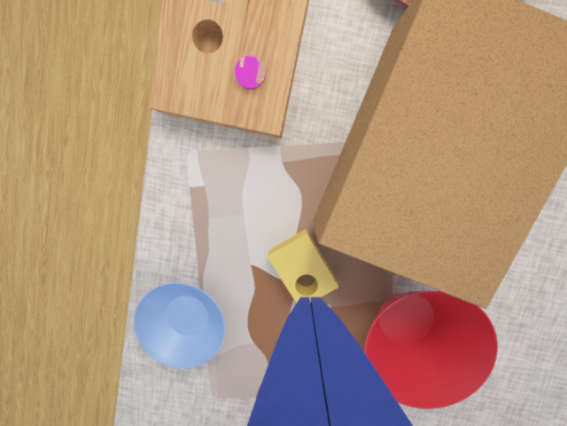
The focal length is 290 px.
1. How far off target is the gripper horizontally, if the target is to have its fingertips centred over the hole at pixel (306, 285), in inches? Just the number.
2.3
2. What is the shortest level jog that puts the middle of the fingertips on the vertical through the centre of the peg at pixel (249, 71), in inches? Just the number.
6.2
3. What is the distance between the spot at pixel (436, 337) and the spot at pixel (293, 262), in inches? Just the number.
7.2
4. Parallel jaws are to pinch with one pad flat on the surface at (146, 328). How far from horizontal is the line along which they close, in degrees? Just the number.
46
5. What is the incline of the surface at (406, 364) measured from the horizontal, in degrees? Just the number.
64
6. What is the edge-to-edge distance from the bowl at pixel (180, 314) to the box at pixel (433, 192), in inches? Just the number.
5.2
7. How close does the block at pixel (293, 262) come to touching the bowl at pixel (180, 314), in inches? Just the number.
2.9
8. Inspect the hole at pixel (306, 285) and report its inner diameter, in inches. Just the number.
0.9
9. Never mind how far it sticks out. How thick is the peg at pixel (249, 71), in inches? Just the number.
1.1
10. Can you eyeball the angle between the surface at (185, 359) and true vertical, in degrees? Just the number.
44
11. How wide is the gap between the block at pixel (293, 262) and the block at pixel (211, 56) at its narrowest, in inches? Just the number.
3.9
